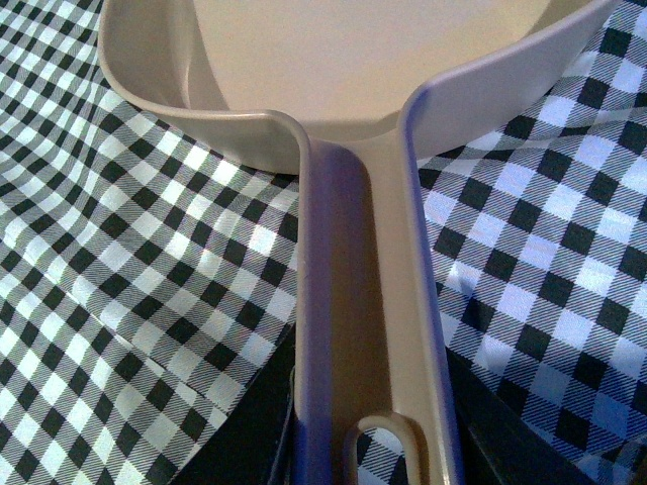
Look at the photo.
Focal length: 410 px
Checking: how far is pixel (615, 68) from my camera right now?
=> approx. 15.7 cm
Could you estimate how far pixel (484, 336) is from the camera?
=> approx. 14.2 cm
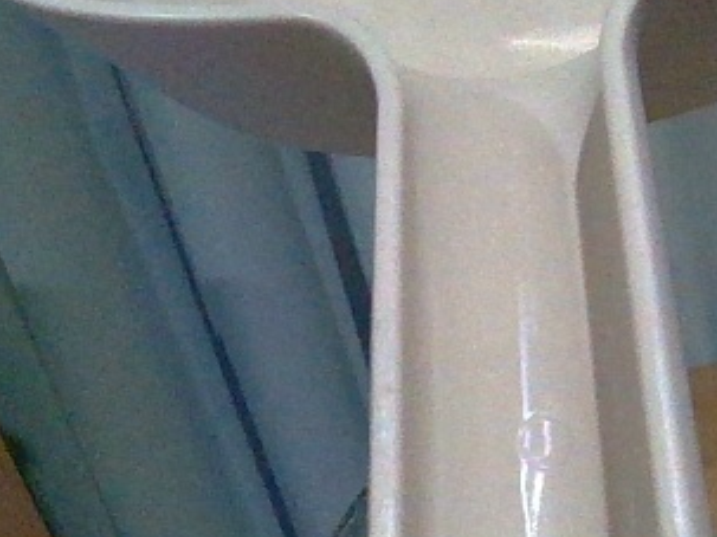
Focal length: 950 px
Checking: how far is pixel (55, 254) from my camera right now?
=> approx. 80.2 cm
Could you estimate how far pixel (507, 112) is from the camera?
=> approx. 11.5 cm
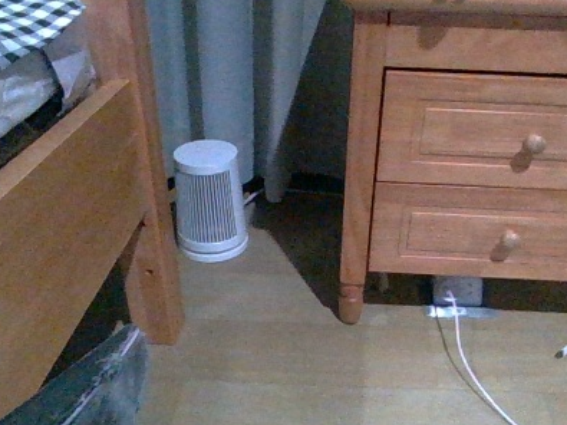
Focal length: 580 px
Checking: how far is pixel (108, 68) from my camera right now?
=> approx. 66.9 cm
Could you estimate how far pixel (190, 3) is from the camera?
=> approx. 104.2 cm
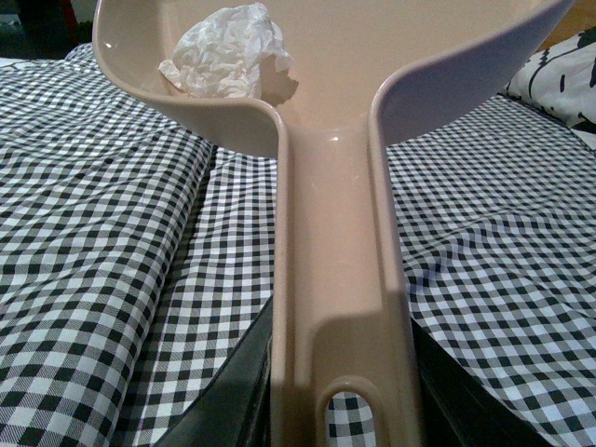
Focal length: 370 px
Checking: how far is pixel (32, 291) from my camera right now?
=> approx. 32.1 cm
Could you estimate how far pixel (187, 151) is from the camera?
=> approx. 58.1 cm
